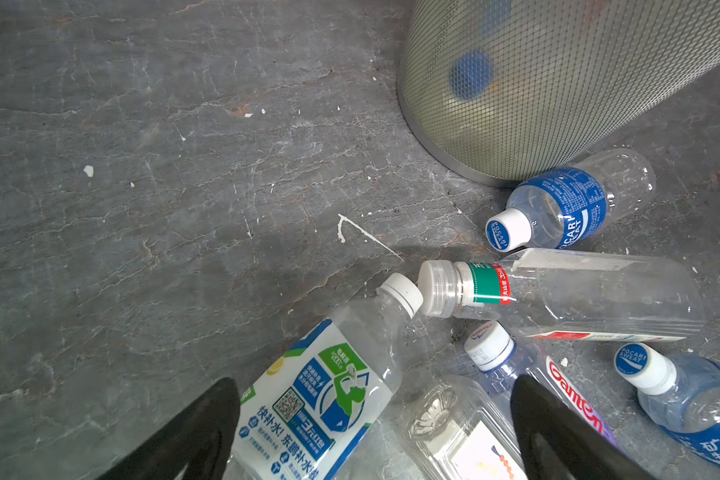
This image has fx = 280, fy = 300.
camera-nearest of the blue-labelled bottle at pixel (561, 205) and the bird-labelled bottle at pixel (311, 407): bird-labelled bottle
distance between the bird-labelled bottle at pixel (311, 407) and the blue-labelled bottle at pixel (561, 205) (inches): 8.7
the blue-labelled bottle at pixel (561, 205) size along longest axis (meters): 0.165
